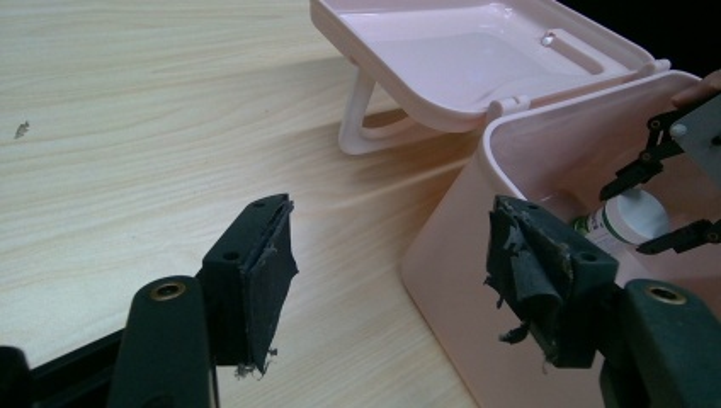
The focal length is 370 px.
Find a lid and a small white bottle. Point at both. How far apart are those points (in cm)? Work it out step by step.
Lid: pixel (456, 55), depth ≈ 27.2 cm
Small white bottle: pixel (630, 221), depth ≈ 25.9 cm
Offset across the image ≈ 17.1 cm
Depth offset = 27.2 − 25.9 = 1.3 cm
Total distance = √(offset across the image² + depth offset²) = √(17.1² + 1.3²) = 17.1 cm
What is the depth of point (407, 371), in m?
0.22
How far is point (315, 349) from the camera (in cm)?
21.3
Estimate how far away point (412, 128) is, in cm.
29.0
